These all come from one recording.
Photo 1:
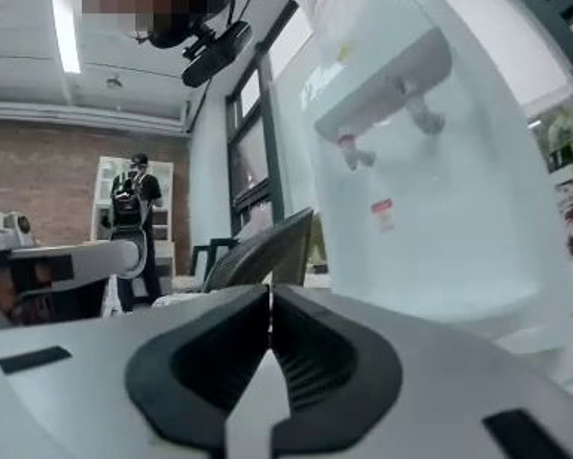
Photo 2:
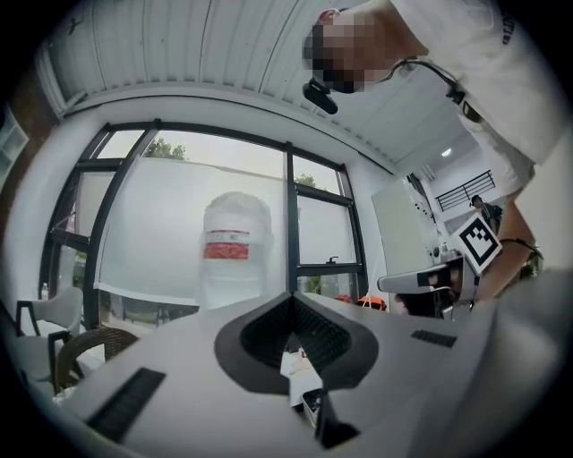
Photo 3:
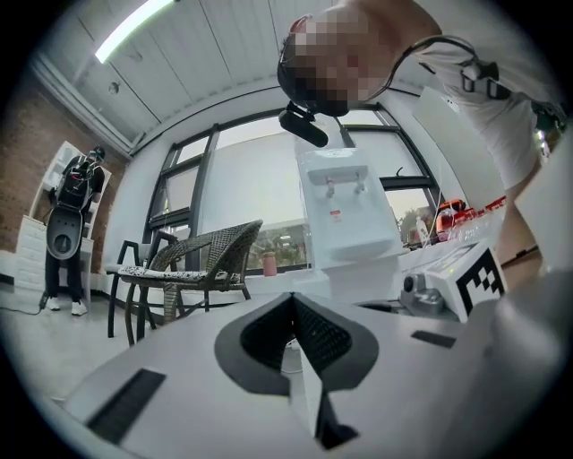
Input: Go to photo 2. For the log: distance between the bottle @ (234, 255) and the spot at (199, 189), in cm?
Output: 98.1 cm
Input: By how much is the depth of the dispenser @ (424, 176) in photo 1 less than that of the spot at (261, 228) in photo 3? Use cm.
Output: 93.6 cm
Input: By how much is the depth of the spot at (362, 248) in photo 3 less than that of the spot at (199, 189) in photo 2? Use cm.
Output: 68.6 cm
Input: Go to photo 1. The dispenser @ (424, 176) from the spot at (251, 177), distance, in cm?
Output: 210.5 cm
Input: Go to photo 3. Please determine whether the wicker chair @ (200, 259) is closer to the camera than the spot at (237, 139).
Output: Yep
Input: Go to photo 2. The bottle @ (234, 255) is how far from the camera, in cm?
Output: 41.3 cm
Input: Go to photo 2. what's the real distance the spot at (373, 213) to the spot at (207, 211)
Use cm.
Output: 159.8 cm
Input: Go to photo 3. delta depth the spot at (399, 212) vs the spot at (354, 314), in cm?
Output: 104.1 cm
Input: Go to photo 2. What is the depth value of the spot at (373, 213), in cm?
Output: 141.1 cm
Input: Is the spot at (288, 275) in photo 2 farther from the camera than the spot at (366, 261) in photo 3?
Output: Yep
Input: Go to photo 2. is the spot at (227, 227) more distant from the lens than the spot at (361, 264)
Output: Nope
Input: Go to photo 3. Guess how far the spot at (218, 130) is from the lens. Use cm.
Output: 169.7 cm
